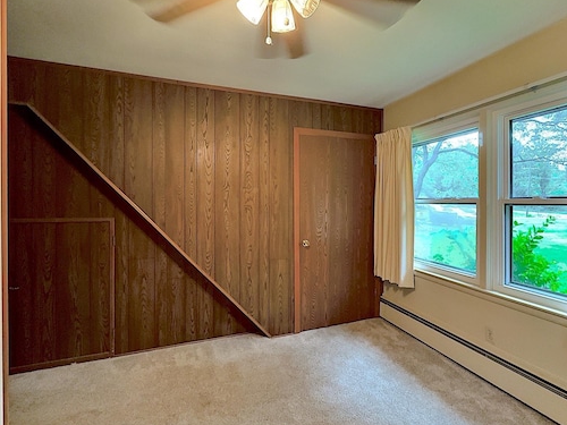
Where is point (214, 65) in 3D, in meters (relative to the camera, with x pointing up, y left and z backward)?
(1.12, 0.51, -2.34)

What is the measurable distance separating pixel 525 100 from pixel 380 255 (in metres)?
1.84

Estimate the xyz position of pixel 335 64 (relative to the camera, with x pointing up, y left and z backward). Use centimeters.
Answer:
(112, -40, -224)

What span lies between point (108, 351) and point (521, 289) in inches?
124

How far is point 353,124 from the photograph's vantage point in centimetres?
324

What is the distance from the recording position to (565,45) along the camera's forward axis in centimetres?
159

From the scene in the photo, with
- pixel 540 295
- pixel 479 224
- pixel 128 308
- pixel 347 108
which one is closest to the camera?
pixel 540 295

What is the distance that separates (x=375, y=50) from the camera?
2.00m

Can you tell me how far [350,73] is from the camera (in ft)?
7.87

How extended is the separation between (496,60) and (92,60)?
2.90m

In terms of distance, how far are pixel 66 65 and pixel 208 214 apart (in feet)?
5.12

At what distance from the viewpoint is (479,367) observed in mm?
2157

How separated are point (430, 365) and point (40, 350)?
2.99 meters

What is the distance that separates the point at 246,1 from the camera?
121 cm

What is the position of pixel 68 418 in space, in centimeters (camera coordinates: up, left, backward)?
(-120, 124, -194)

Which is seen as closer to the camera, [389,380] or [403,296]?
[389,380]

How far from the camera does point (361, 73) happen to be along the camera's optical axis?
2392mm

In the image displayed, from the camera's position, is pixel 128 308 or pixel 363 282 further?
pixel 363 282

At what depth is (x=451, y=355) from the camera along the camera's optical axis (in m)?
2.40

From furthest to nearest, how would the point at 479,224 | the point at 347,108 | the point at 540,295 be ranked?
the point at 347,108 → the point at 479,224 → the point at 540,295

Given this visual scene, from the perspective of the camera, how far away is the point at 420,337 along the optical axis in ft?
9.05

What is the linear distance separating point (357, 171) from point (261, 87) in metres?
1.30
